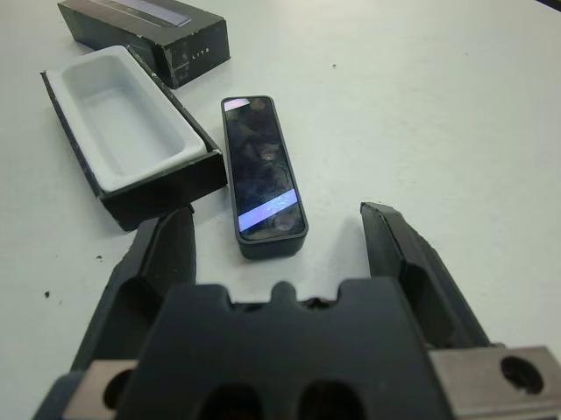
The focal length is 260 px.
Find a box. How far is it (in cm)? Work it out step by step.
Pixel: (149, 179)
Endpoints: (77, 156), (182, 107)
Span in pixels = sqrt((182 - 77)**2 + (156 - 107)**2) = 116 px
Real span ~ 5.7 cm
Distance from the camera = focal length * real span / span in pixels = 260 * 5.7 / 116 = 12.8 cm
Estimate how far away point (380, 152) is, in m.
0.171
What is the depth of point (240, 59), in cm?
22.2
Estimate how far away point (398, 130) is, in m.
0.183
